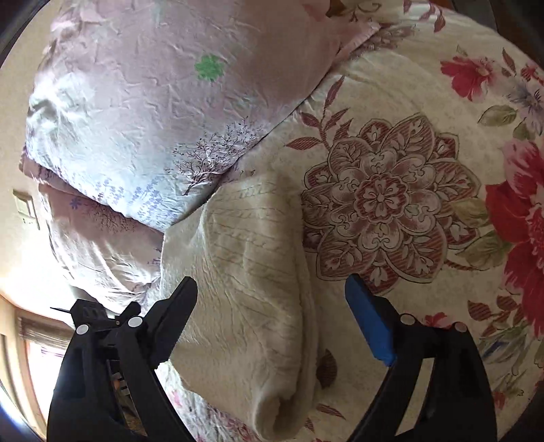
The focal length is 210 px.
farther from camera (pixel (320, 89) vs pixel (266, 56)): pixel (320, 89)
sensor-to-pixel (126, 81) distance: 123 mm
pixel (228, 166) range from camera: 268 mm
